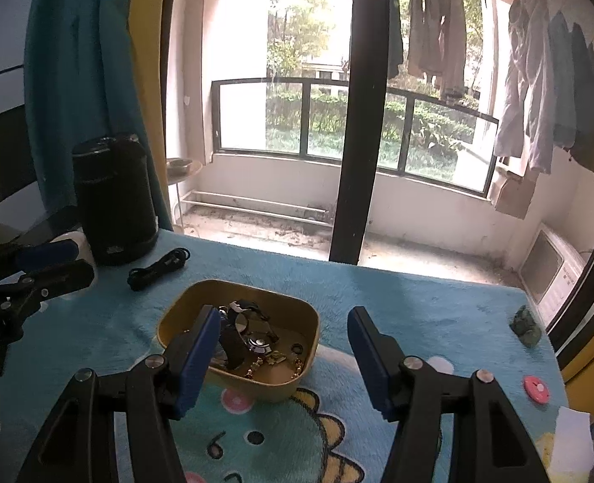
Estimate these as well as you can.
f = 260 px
Q: Depth of the spot at <414, 306> from the viewer?
A) 0.590 meters B) 0.335 meters C) 0.191 meters D) 0.108 meters
A: B) 0.335 meters
Q: What is the distance between the spot at <414, 306> and the spot at <266, 423>, measured point to point?
A) 0.123 meters B) 0.252 meters
A: B) 0.252 meters
Q: The spot at <331, 187> or the spot at <84, 252>, which one's closer?
A) the spot at <84, 252> B) the spot at <331, 187>
A: A) the spot at <84, 252>
Q: camera-to-spot at <315, 370> minus camera-to-spot at <266, 423>?
A) 0.170 meters B) 0.117 meters C) 0.056 meters D) 0.081 meters
A: C) 0.056 meters
